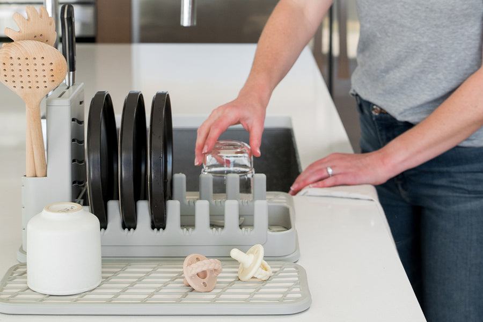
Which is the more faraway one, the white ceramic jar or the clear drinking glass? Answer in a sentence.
That's the clear drinking glass.
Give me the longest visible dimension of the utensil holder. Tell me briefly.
About 22.8 centimetres.
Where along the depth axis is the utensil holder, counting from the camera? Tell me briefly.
Roughly 108.7 centimetres from the viewpoint.
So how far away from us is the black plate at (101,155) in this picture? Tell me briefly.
Roughly 111.8 centimetres from the viewpoint.
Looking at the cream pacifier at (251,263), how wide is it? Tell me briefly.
Just about 4.7 centimetres.
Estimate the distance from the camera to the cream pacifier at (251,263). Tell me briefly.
104.1 centimetres.
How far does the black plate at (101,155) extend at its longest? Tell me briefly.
Around 16.8 centimetres long.
